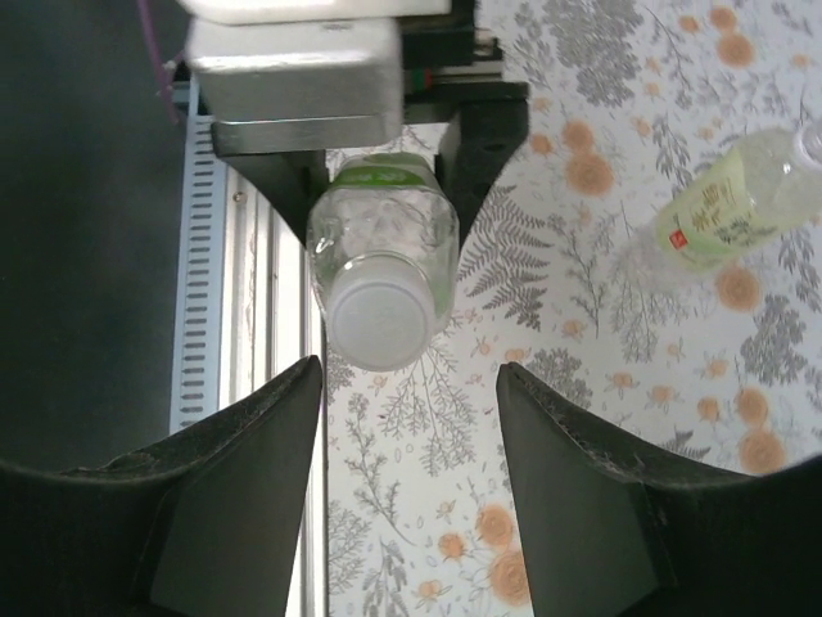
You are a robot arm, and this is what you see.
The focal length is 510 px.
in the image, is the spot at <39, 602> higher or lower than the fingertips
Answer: In the image, the spot at <39, 602> appears lower than the fingertips.
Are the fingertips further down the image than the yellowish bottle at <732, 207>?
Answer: Yes.
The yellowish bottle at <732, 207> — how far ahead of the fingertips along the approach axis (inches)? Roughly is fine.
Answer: 7 in along the approach axis.
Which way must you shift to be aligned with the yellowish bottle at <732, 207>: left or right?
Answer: The yellowish bottle at <732, 207>? right.
